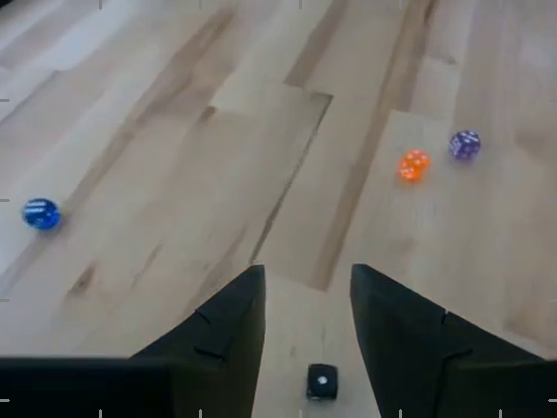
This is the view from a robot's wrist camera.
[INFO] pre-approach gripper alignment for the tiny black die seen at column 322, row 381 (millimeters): right 9 and down 69
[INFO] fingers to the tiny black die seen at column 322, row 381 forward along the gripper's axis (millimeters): 31
